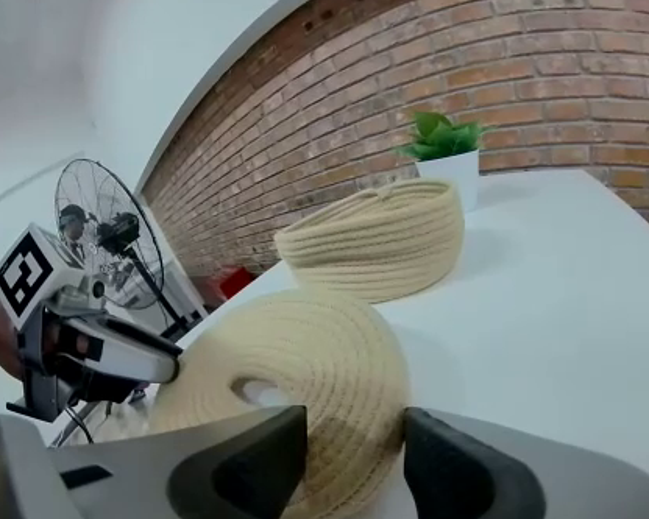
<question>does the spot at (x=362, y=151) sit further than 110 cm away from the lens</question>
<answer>No.</answer>
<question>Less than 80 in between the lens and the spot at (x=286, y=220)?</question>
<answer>Yes.</answer>
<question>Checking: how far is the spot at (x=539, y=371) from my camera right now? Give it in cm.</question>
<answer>It's about 10.0 cm away.</answer>
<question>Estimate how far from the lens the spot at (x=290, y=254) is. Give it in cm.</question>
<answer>It's roughly 27.4 cm from the lens.</answer>
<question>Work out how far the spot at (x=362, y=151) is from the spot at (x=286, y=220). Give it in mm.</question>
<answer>Roughly 522 mm in a straight line.</answer>
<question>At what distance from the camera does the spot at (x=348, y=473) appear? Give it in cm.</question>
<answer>The depth is 7.6 cm.</answer>
